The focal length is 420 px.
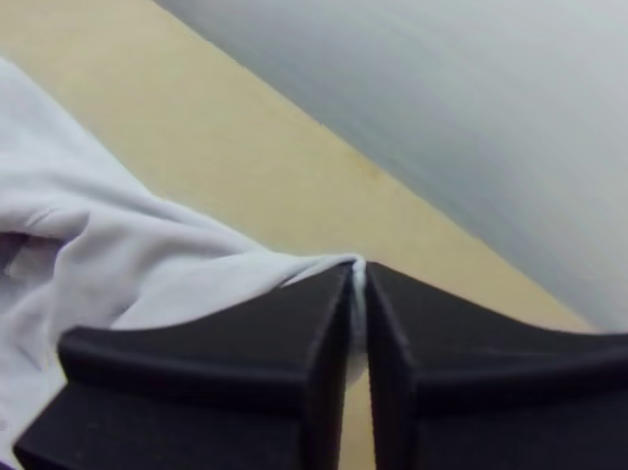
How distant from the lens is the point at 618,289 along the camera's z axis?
17.54 inches

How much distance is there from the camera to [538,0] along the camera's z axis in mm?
335

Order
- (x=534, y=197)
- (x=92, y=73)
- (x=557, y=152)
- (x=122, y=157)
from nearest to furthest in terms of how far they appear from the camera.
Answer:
(x=122, y=157), (x=92, y=73), (x=557, y=152), (x=534, y=197)

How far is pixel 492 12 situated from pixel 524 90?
0.311 ft

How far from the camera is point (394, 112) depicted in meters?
0.514

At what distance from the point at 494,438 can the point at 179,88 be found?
0.432 m

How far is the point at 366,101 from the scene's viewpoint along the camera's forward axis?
530 mm

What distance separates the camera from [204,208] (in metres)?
0.325

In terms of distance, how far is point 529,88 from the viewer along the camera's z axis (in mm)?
393

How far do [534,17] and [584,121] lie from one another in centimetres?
12.7

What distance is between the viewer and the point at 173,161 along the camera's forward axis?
34.2cm

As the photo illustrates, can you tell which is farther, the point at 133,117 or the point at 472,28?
the point at 472,28

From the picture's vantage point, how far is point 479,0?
1.221ft

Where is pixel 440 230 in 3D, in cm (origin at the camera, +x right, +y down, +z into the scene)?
(12.1, -0.2, 39.2)

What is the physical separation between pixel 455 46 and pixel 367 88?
5.31 inches

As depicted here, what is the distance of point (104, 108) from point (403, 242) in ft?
1.001

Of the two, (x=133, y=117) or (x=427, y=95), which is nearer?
(x=133, y=117)

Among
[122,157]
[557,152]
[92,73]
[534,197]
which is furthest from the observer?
[534,197]

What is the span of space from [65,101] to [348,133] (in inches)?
14.82

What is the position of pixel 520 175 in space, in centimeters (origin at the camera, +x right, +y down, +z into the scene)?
(24.6, -6.5, 45.6)

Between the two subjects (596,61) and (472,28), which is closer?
(596,61)

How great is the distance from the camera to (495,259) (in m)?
0.389

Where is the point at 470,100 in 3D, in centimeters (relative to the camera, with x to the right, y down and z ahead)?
(18.1, -15.4, 44.4)
